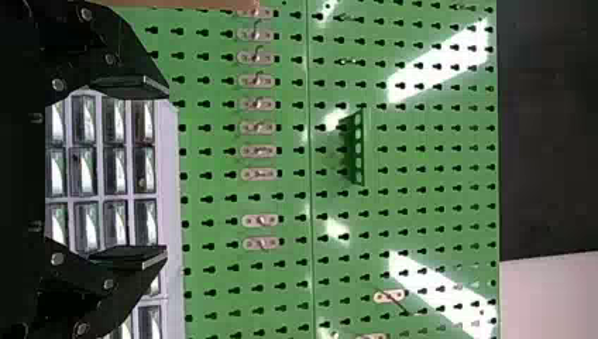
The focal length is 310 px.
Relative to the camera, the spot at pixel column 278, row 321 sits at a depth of 0.755 metres.
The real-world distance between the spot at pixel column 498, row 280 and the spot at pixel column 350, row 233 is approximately 0.481 metres.
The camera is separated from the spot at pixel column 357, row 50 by 0.779 metres.
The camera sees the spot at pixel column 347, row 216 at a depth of 0.782 metres.
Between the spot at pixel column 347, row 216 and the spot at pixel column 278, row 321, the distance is 0.312 metres.
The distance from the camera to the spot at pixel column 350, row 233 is 0.782 metres.
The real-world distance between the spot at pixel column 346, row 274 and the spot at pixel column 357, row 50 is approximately 0.578 metres.
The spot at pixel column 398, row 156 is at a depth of 0.803 metres.
